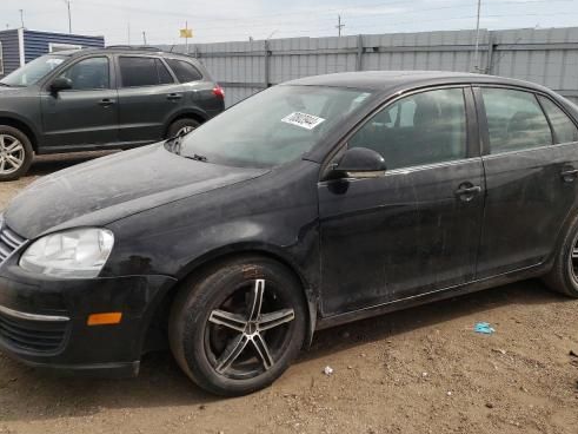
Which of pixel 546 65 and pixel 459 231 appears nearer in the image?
pixel 459 231

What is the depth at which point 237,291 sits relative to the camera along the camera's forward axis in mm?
3169

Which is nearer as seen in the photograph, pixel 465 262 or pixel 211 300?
pixel 211 300

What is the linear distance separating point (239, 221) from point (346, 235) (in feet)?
2.06

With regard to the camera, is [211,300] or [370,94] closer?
[211,300]

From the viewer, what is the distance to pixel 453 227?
12.4ft

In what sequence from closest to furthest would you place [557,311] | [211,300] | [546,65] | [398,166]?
1. [211,300]
2. [398,166]
3. [557,311]
4. [546,65]

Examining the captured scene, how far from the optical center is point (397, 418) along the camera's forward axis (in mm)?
3108

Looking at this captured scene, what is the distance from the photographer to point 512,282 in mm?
4534

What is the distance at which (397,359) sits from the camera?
3.70 metres

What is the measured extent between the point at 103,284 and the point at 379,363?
1662 millimetres

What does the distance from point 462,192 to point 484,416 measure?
1313 millimetres

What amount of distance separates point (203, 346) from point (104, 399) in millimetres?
609

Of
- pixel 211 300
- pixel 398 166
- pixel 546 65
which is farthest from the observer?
pixel 546 65

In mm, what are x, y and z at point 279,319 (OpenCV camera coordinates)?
(-48, 525, 3264)

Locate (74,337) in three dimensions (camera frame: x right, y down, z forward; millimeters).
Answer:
(-978, 551, 2906)

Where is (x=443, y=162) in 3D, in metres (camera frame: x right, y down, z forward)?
(0.93, -0.33, 3.79)

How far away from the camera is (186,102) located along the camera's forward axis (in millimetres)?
9614

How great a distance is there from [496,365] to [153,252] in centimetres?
210

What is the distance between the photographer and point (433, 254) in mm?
3745

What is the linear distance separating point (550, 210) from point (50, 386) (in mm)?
3284

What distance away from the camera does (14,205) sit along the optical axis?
140 inches

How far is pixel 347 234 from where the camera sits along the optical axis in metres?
3.40
